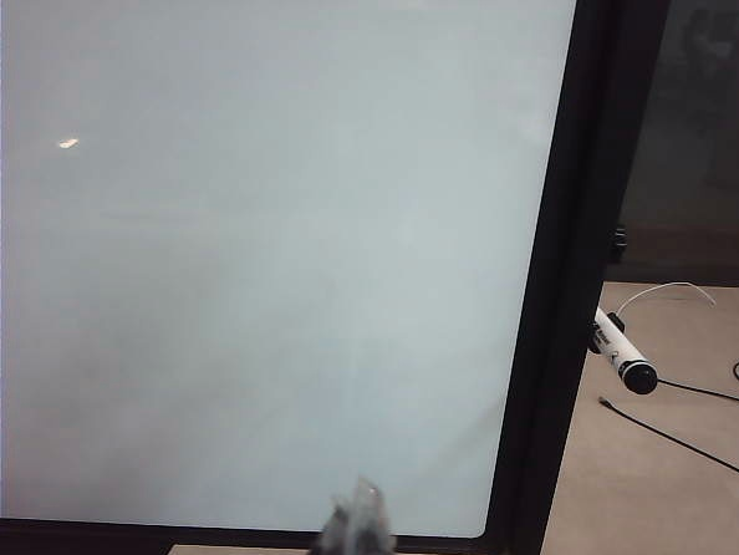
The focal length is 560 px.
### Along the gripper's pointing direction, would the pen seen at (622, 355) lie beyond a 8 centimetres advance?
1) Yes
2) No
1

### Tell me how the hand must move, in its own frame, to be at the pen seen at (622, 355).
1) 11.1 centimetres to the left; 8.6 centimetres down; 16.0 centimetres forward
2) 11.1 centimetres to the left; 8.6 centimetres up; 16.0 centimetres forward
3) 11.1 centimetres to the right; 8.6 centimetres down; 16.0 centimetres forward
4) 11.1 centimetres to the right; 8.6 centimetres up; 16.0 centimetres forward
3

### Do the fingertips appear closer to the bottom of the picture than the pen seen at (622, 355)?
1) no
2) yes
2

